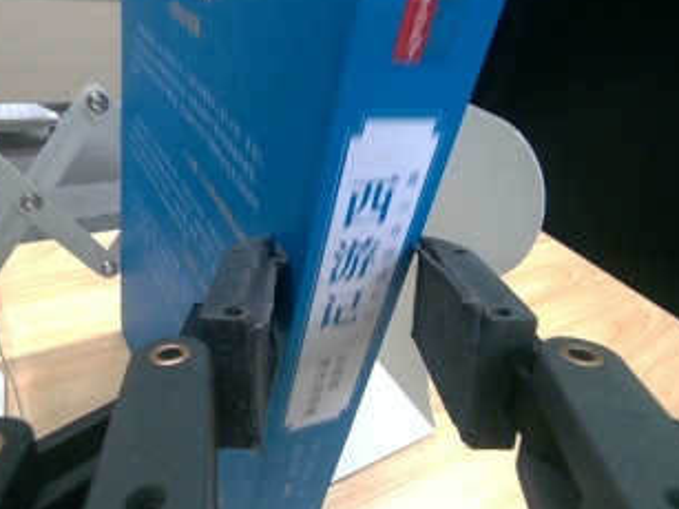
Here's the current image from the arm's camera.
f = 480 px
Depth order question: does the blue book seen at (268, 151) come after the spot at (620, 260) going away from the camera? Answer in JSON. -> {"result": false}
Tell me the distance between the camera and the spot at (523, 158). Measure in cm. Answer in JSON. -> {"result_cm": 21.4}
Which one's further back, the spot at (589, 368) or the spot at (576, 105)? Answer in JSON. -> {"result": "spot at (576, 105)"}
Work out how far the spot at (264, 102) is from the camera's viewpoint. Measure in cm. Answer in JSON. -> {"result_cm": 9.0}
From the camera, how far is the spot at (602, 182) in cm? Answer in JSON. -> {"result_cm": 118.2}
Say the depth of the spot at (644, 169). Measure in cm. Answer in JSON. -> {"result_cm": 109.9}
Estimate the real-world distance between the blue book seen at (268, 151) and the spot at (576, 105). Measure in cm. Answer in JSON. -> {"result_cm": 131.4}
